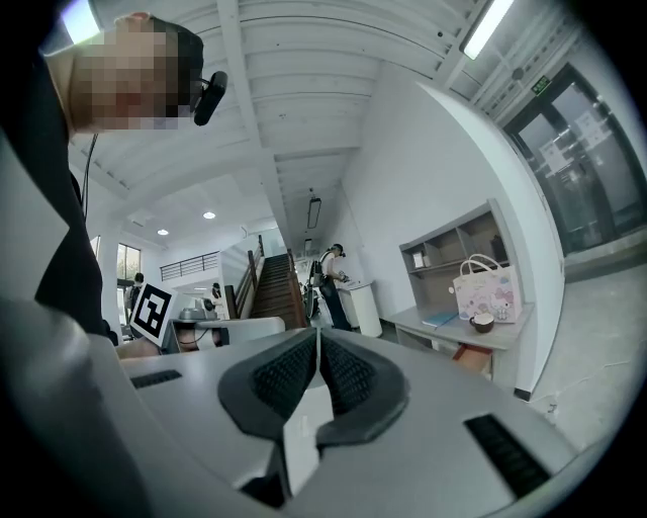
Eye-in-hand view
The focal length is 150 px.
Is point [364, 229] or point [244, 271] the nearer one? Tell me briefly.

In the depth comparison of point [364, 229] and point [244, 271], the closer one is point [364, 229].

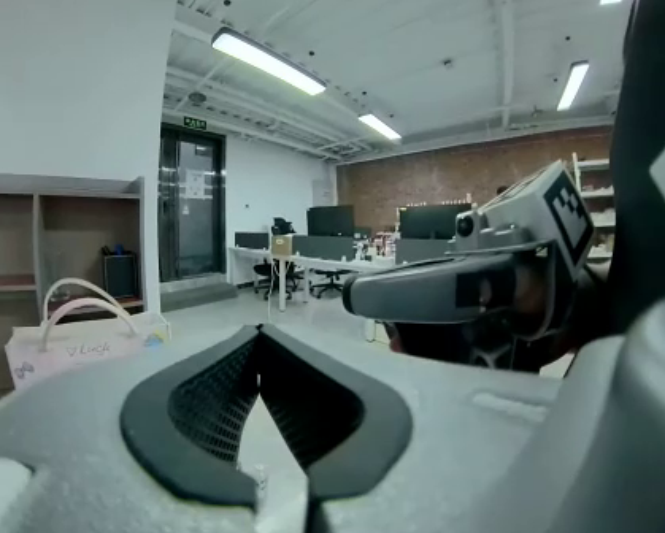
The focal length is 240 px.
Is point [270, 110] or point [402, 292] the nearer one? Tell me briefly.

In the depth comparison of point [270, 110] and point [402, 292], the closer one is point [402, 292].

